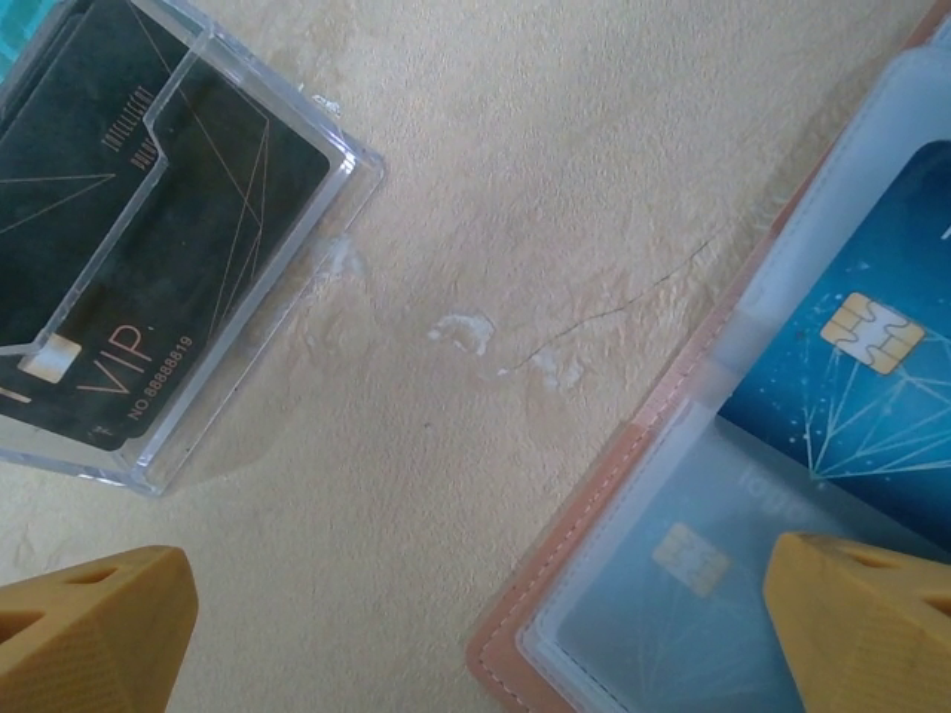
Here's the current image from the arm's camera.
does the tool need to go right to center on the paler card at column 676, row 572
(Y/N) Y
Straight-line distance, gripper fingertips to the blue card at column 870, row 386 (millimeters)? 67 millimeters
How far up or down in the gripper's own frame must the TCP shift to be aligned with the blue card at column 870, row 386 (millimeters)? up by 29 millimeters
